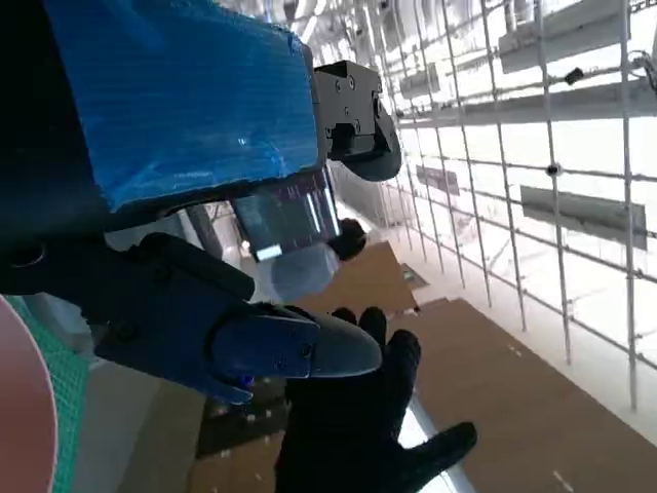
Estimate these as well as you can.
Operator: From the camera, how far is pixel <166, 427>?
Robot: The camera's distance to pixel <166, 427> comes out to 8ft.
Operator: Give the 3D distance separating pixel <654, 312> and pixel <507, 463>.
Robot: The direct distance between pixel <654, 312> and pixel <507, 463> works out to 4ft.
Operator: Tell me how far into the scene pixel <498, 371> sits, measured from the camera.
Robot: The estimated depth of pixel <498, 371> from the camera is 9ft.
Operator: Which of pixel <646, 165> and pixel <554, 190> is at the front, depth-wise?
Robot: From the camera's viewpoint, the closer of pixel <646, 165> and pixel <554, 190> is pixel <646, 165>.
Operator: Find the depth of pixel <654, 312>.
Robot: Pixel <654, 312> appears at a camera distance of 8ft.
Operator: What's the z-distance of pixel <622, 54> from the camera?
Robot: As far as I can tell, pixel <622, 54> is 7ft from the camera.
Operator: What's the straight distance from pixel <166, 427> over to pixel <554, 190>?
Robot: The distance of pixel <166, 427> from pixel <554, 190> is about 10ft.
